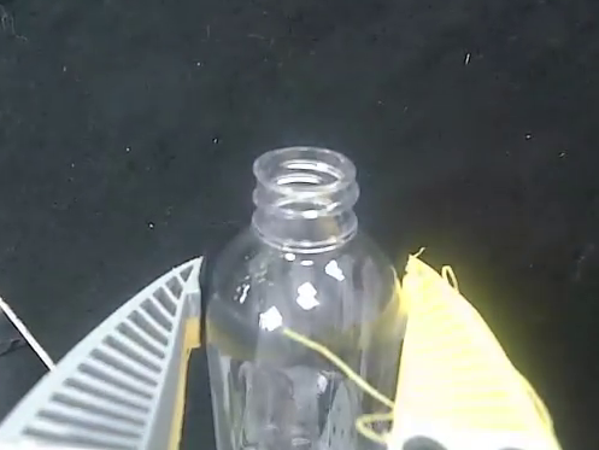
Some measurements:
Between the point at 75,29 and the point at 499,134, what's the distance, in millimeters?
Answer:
about 156 mm
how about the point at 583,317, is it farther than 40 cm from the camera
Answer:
no
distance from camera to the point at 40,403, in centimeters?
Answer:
about 9 cm
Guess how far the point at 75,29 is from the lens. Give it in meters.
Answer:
about 0.20 m
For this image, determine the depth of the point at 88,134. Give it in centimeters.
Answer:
about 20 cm
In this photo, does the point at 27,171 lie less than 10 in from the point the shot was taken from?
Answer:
yes
